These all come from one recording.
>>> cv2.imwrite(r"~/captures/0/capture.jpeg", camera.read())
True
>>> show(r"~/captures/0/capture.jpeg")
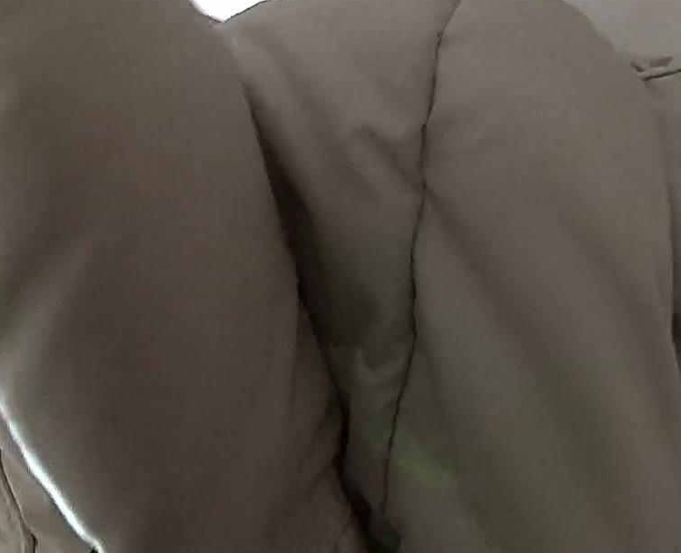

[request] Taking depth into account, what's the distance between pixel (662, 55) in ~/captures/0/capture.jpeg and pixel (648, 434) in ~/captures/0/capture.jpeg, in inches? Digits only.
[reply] 4.0
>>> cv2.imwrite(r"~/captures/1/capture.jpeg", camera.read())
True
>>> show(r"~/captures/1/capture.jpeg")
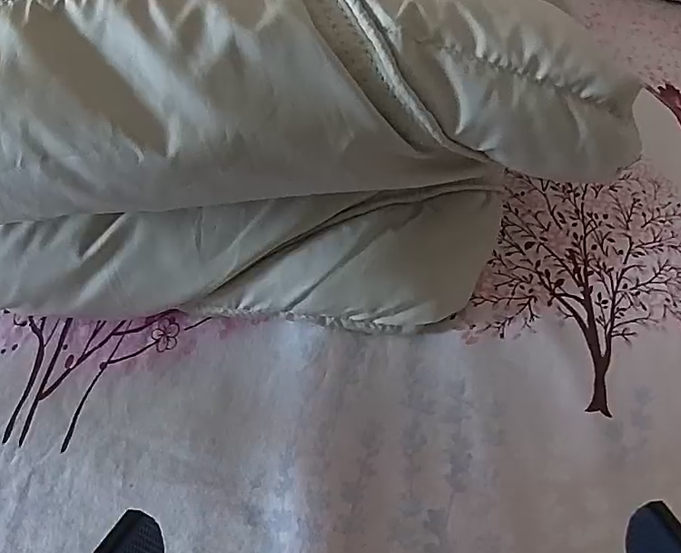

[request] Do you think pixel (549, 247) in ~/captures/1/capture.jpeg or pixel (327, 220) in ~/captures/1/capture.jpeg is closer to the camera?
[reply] pixel (327, 220) in ~/captures/1/capture.jpeg
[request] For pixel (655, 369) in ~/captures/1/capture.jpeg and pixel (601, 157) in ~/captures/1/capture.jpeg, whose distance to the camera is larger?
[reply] pixel (655, 369) in ~/captures/1/capture.jpeg
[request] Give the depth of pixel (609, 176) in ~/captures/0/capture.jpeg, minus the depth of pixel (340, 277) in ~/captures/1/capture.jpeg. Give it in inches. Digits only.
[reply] -3.8
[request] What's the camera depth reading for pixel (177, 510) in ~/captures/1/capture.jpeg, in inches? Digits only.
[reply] 5.9
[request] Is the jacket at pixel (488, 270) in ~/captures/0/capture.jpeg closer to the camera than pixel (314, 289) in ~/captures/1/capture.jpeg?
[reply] Yes.
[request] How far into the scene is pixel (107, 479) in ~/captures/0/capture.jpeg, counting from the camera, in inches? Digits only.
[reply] 2.6
